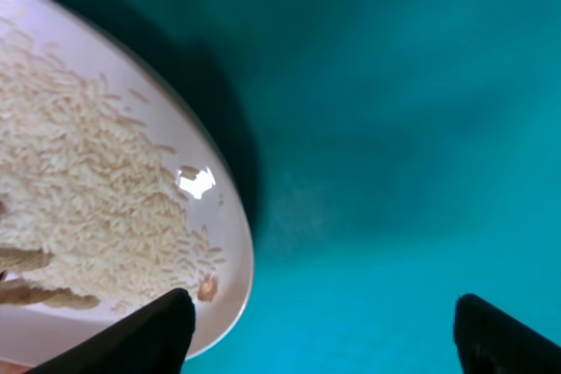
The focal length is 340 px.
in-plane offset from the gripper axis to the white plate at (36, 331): 15.0cm to the left; 7.3cm down
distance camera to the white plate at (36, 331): 17.6cm
